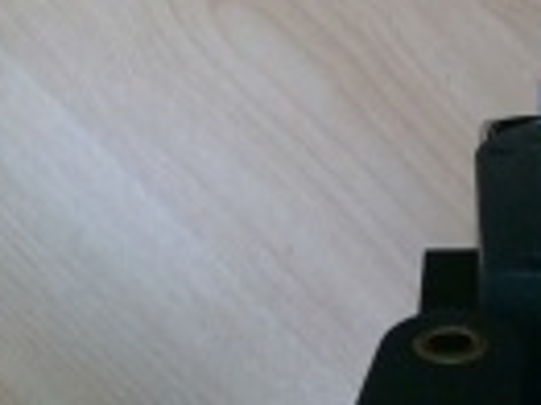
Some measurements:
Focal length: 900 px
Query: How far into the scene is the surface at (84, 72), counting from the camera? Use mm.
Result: 244
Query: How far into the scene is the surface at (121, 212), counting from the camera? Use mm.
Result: 240
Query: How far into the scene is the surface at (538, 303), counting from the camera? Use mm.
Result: 75
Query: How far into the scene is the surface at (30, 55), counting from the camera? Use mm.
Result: 249
